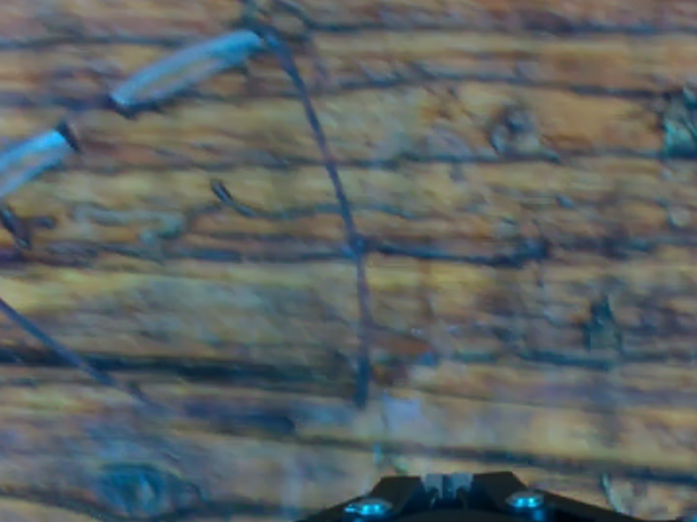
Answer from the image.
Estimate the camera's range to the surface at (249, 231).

Measured from the camera, the surface at (249, 231) is 31.1 cm away.

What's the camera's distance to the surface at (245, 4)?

The camera's distance to the surface at (245, 4) comes out to 29.8 cm.

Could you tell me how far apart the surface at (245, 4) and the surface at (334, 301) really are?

In the real scene, the surface at (245, 4) and the surface at (334, 301) are separated by 10.5 cm, point to point.

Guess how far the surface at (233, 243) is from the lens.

The surface at (233, 243) has a depth from the camera of 31.3 cm.

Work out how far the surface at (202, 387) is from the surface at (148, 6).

From the surface at (202, 387) to the surface at (148, 6) it is 13.2 cm.

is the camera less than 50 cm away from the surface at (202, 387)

yes

